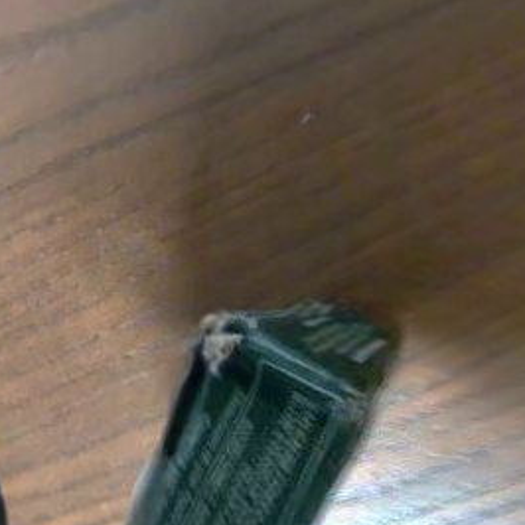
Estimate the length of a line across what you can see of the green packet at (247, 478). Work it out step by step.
True span ~ 2.6 cm
Edges: (162, 443), (320, 509)
Span in pixels = sqrt((320 - 162)**2 + (509 - 443)**2) = 171 px
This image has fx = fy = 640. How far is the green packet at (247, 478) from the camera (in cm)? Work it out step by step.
Depth = focal length * true span / span in pixels = 640 * 2.6 / 171 = 9.7 cm
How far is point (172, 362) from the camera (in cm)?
16.1
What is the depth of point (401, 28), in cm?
14.9
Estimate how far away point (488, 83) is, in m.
0.145
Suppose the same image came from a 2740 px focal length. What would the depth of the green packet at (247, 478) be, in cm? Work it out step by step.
Depth = focal length * true span / span in pixels = 2740 * 2.6 / 171 = 41.7 cm
